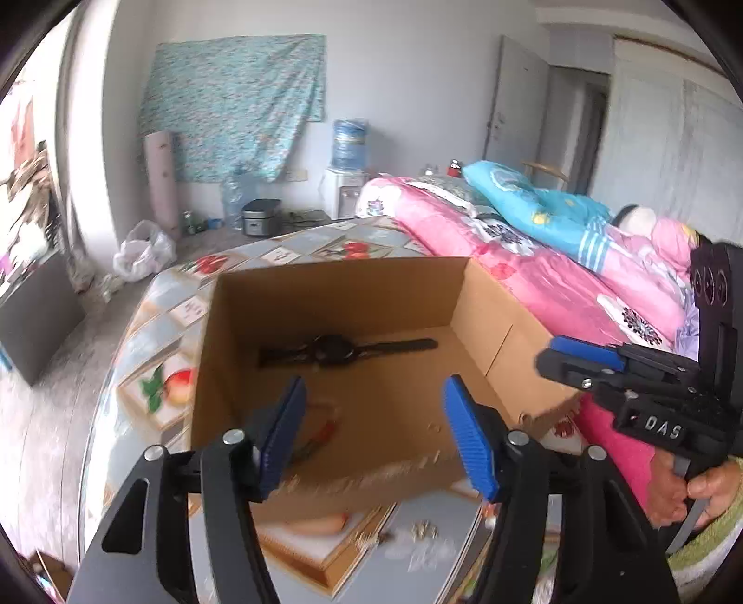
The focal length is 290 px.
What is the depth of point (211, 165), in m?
1.558
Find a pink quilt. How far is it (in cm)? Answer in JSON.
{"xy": [557, 288], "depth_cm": 46.7}
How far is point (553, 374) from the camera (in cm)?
14.7
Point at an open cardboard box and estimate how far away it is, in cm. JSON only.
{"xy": [343, 288], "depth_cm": 31.7}
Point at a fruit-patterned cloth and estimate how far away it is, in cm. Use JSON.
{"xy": [153, 344], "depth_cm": 30.7}
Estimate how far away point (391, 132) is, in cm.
186.4
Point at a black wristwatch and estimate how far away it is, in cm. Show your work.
Location: (345, 349)
Endpoints: (259, 351), (422, 351)
Size in the image = 422 − 259 = 163 px
True size ≈ 20.2 cm
Distance from the camera = focal length × true size / size in the image = 290 × 20.2 / 163 = 35.9 cm
